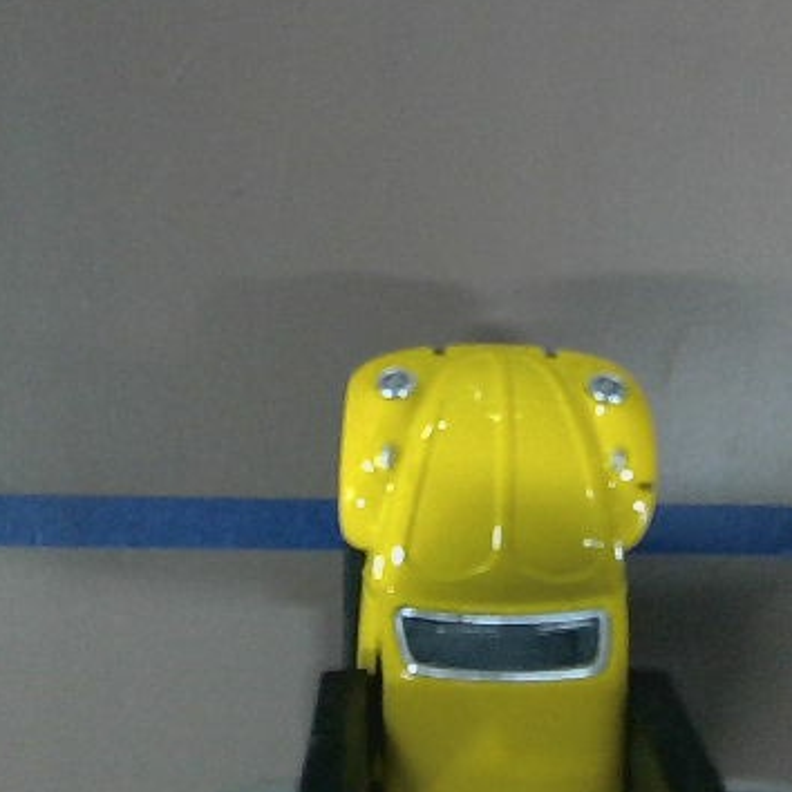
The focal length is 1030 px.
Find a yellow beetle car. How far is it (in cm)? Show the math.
Pixel: (495, 464)
Edge pixels: (359, 614), (625, 614)
Size in pixels = 625 - 359 = 266 px
True size: about 3.8 cm
Distance = focal length * true size / size in pixels = 1030 * 3.8 / 266 = 14.7 cm
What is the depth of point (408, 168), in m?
0.200
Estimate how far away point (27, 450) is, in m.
0.200
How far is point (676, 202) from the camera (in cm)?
20.3
